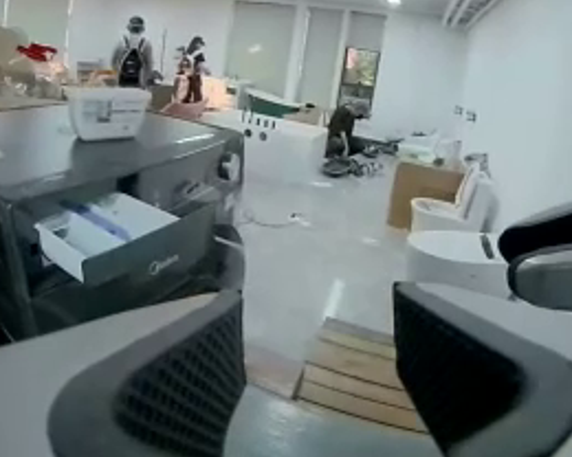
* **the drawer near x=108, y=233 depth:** 44 cm
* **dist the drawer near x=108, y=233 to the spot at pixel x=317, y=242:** 229 cm
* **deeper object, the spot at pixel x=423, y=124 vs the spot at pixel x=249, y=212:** The spot at pixel x=423, y=124
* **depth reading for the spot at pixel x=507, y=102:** 231 cm
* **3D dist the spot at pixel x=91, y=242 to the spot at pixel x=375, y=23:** 501 cm
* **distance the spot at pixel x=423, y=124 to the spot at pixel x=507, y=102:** 229 cm
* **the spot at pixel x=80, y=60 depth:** 474 cm
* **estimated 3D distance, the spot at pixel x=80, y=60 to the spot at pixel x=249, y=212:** 446 cm
